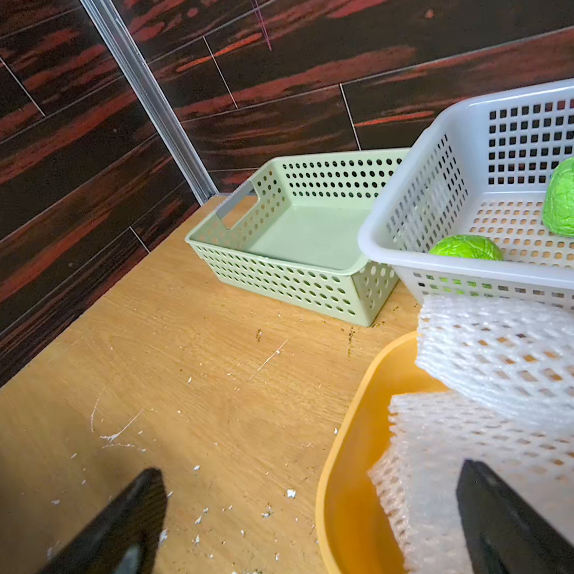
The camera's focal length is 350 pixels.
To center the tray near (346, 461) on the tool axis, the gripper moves 0.024 m to the right and 0.103 m down.
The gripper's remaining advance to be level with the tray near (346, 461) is 0.087 m.
